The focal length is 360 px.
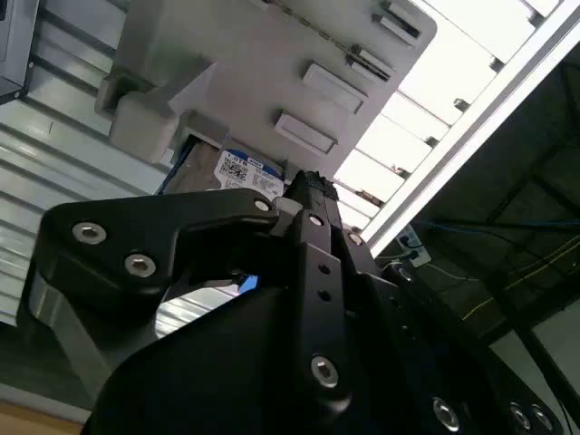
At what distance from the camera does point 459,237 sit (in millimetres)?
1339

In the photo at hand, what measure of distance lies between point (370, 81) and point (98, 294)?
10.88 inches

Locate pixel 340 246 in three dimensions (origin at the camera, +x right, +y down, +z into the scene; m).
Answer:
(0.018, 0.010, 0.122)

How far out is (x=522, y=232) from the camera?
1295 mm

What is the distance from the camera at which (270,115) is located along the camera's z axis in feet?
1.012

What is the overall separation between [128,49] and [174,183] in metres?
0.135

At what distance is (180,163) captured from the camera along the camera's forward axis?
0.861 feet

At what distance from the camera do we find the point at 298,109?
12.01 inches

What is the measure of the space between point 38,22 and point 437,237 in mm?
1320

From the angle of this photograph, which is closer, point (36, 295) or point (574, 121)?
point (36, 295)

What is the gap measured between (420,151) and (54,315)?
0.323m

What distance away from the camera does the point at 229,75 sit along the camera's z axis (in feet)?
0.960

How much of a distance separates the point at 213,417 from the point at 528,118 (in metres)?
1.331

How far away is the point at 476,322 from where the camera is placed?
5.135 ft

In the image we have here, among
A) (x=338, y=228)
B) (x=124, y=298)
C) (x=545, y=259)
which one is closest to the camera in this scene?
(x=124, y=298)

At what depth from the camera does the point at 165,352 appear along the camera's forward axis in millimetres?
62

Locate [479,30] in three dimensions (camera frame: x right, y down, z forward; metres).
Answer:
(0.150, -0.145, 0.278)

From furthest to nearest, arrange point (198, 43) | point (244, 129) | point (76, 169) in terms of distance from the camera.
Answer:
point (76, 169) → point (244, 129) → point (198, 43)

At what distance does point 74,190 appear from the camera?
0.363 metres

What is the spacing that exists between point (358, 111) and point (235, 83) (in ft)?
0.341

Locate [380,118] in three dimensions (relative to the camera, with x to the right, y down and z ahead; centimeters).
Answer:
(8.1, -8.6, 31.7)

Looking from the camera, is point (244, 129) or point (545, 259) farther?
point (545, 259)
